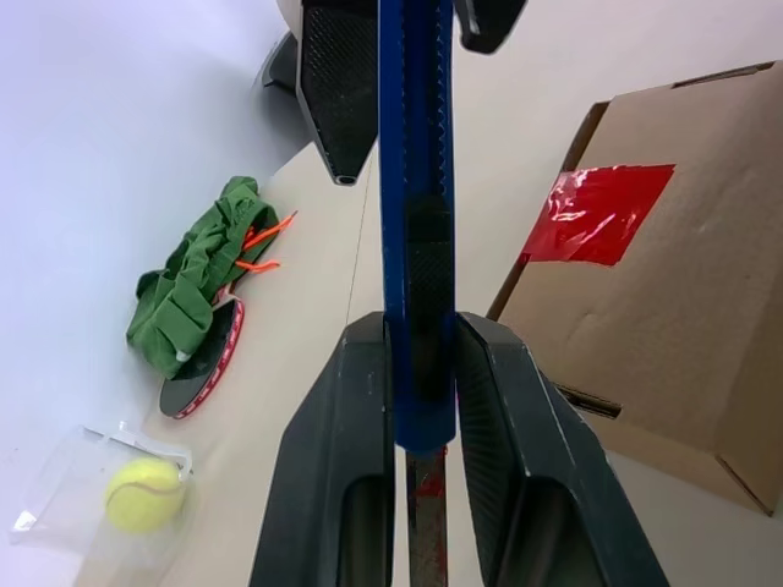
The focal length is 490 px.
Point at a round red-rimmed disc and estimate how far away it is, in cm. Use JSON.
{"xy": [202, 368], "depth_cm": 55.5}
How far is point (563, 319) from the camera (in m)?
0.170
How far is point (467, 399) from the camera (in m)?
0.081
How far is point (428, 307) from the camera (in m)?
0.091
